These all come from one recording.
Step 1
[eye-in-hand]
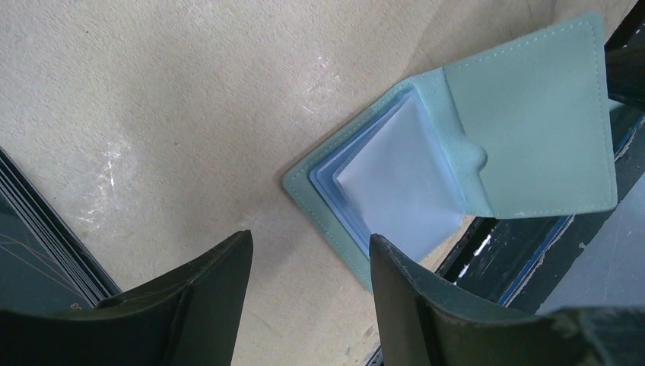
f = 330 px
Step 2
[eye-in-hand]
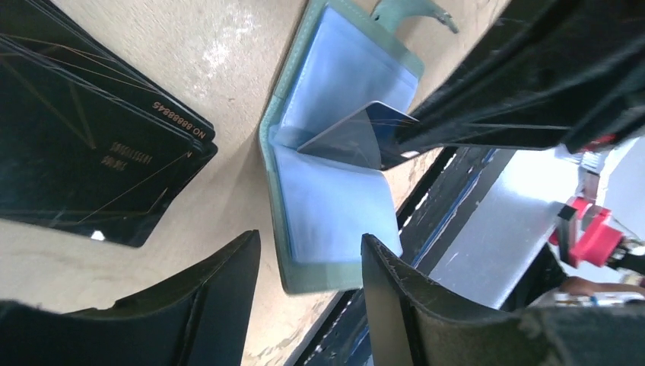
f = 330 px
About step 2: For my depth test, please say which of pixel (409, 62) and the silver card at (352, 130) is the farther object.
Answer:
pixel (409, 62)
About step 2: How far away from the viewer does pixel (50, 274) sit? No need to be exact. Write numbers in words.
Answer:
five inches
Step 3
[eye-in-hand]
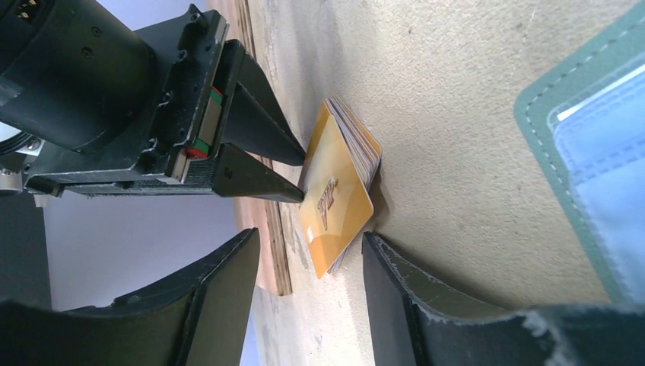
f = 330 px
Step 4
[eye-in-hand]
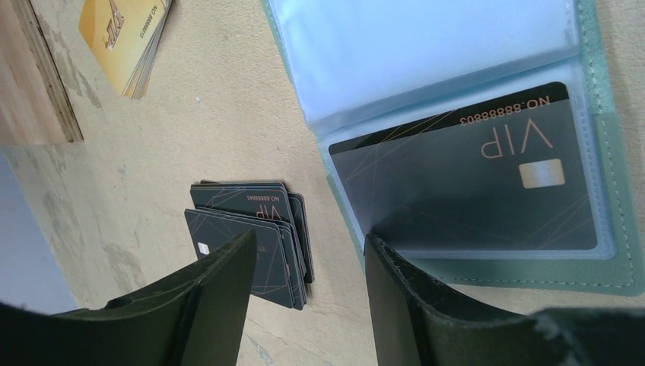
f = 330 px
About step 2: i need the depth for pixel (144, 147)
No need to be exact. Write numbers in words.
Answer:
five inches
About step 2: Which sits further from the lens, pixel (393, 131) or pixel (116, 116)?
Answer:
pixel (393, 131)
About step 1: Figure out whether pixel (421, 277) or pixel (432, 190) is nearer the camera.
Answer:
pixel (421, 277)
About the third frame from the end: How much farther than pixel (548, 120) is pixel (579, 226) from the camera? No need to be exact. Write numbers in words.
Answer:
twenty-six inches
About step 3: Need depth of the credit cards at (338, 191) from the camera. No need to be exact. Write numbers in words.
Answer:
six inches
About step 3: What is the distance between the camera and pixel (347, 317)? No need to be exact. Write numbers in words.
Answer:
seven inches
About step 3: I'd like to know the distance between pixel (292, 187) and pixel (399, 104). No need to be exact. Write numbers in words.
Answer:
four inches
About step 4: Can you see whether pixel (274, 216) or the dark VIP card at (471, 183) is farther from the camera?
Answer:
pixel (274, 216)
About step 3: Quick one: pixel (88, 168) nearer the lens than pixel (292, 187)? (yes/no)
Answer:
yes
